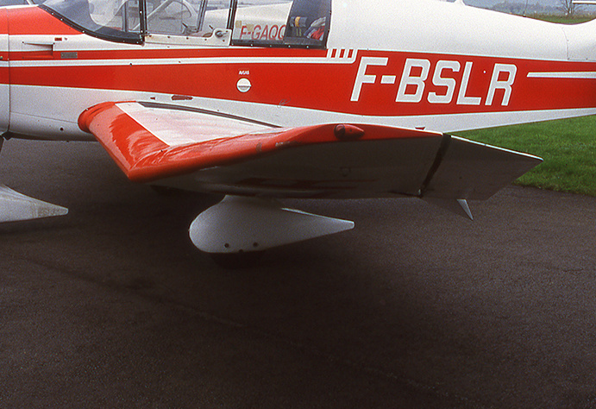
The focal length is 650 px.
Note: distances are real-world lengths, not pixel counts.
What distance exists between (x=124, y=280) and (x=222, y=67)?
1637mm

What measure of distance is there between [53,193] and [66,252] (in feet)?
5.88

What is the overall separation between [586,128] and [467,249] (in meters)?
6.35

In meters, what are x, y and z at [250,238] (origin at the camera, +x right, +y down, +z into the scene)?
(-0.32, 0.23, 4.44)

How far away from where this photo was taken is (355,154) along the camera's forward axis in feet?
8.13

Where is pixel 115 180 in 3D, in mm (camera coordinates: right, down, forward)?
(-1951, -259, 7025)

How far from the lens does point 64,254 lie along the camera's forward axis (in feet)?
15.9

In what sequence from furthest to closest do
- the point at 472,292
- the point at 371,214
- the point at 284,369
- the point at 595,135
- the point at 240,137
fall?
the point at 595,135, the point at 371,214, the point at 472,292, the point at 284,369, the point at 240,137

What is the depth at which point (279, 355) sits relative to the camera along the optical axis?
351cm

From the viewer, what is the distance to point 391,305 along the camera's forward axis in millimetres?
4130

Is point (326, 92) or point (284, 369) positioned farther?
point (326, 92)

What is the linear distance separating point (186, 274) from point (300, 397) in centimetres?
168

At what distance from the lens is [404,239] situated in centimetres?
539

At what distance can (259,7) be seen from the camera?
472 cm

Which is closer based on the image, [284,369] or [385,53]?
[284,369]

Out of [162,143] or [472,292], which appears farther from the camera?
[472,292]

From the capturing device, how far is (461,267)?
4.77 metres

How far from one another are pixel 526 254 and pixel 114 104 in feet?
10.8

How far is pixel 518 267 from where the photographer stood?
15.6 feet

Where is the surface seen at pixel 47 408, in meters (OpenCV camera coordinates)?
(-1.11, 0.90, 2.99)

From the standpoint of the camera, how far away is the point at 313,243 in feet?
17.3

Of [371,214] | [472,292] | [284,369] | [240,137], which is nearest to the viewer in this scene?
[240,137]

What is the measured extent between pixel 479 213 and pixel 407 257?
1459mm
